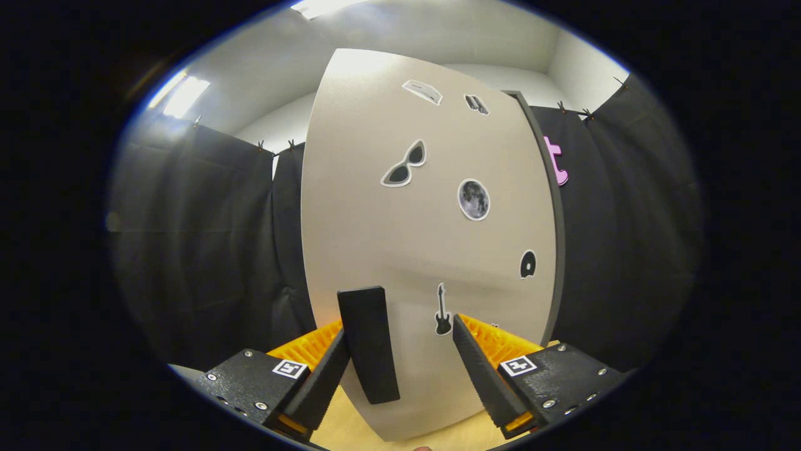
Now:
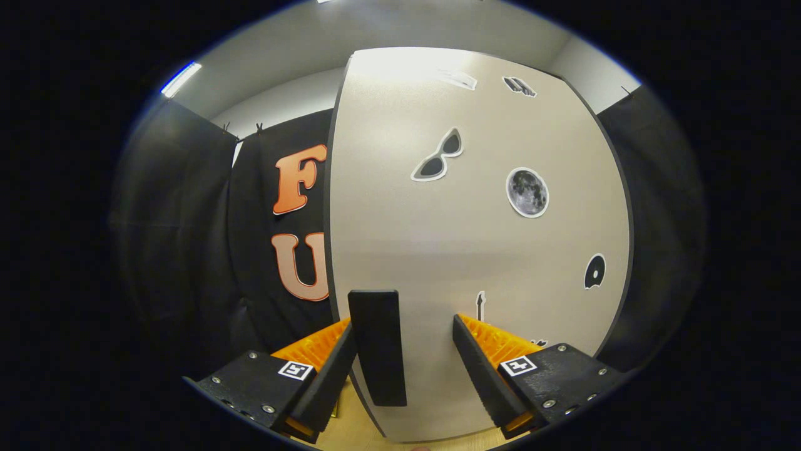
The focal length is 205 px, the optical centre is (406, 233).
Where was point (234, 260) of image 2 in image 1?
[279, 256]
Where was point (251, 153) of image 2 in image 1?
[288, 166]
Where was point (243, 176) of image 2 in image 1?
[283, 187]
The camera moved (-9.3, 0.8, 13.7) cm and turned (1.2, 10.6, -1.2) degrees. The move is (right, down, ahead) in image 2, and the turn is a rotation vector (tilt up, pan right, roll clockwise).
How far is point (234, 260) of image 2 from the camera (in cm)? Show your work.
Same point in image 1: (279, 256)
Lens distortion: too large to triangulate
Depth by eye ~ 56.8 cm
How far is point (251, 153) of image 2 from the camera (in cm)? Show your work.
Same point in image 1: (288, 166)
Lens distortion: too large to triangulate
Depth by eye ~ 61.9 cm
